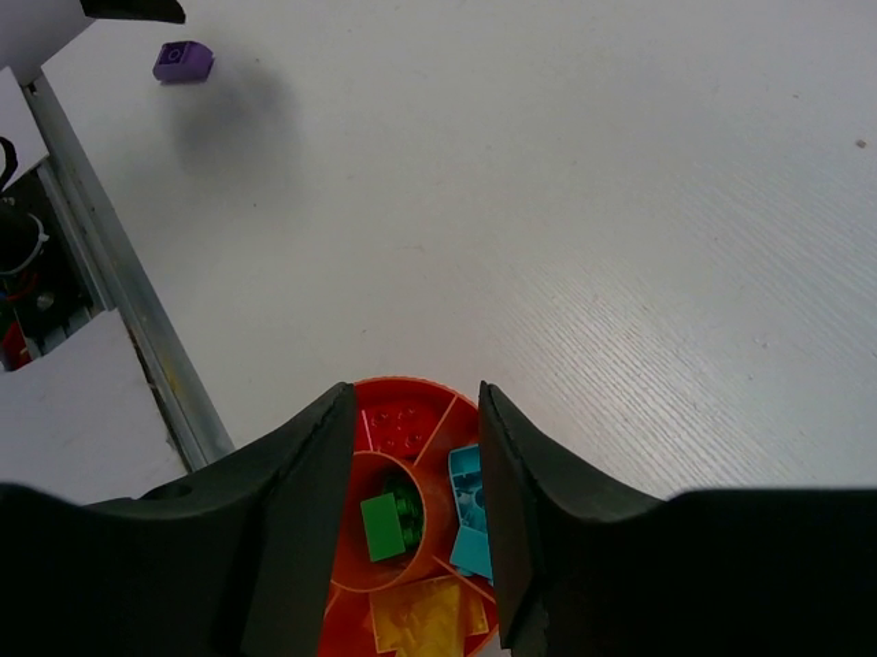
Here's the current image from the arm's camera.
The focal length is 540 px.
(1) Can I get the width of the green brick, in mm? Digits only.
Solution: 18
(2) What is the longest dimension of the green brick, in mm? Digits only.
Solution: 31
